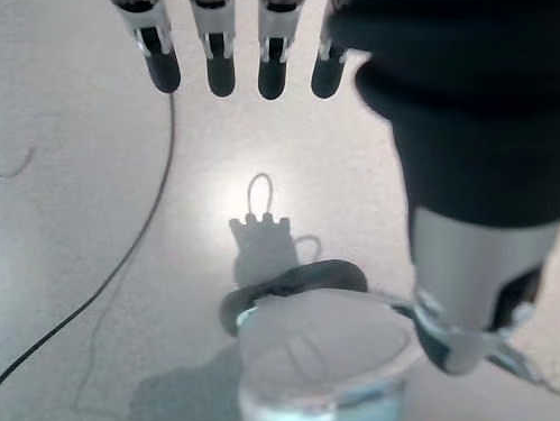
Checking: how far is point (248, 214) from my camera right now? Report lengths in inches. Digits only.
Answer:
18.9
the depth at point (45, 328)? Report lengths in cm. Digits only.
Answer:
43.9
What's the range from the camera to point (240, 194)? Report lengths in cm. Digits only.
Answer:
48.6
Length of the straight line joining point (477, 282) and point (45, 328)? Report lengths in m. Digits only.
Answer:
0.519
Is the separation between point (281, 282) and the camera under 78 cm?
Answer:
yes
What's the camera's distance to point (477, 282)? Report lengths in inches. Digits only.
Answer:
3.2
